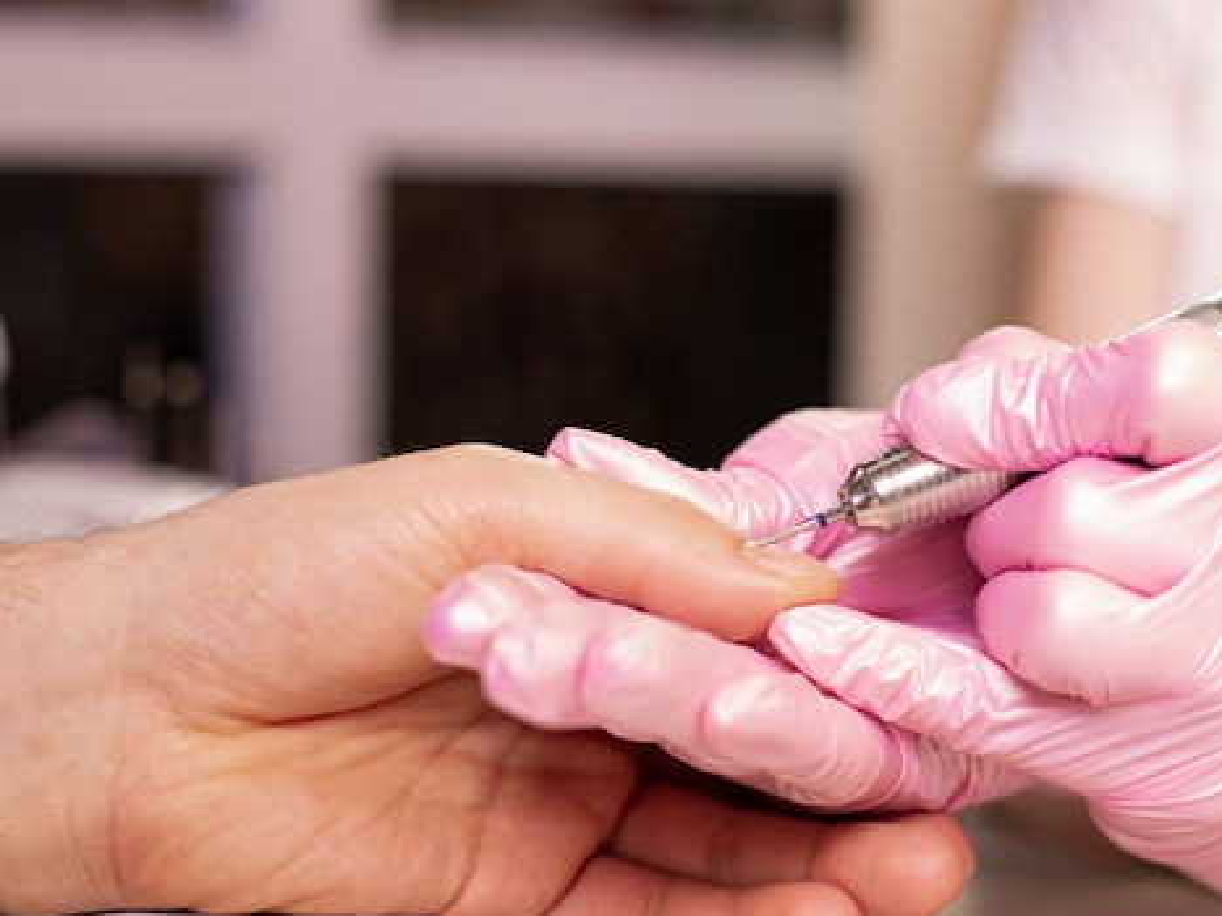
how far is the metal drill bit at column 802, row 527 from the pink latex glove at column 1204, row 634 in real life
about 7.1 centimeters
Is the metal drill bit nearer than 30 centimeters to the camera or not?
no
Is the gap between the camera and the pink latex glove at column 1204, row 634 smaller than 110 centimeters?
yes
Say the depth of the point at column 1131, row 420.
about 44.1 centimeters
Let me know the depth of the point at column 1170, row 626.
about 44.4 centimeters
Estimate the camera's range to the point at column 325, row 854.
about 47.1 centimeters
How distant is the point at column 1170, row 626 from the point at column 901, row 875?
about 7.1 centimeters
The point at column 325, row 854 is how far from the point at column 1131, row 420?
about 16.1 centimeters
